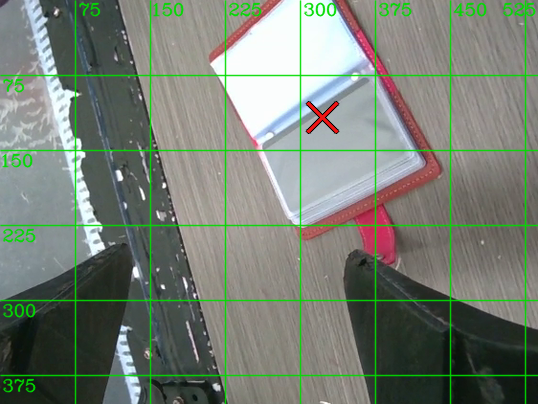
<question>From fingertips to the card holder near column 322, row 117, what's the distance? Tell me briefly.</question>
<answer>Roughly 15.1 centimeters.</answer>
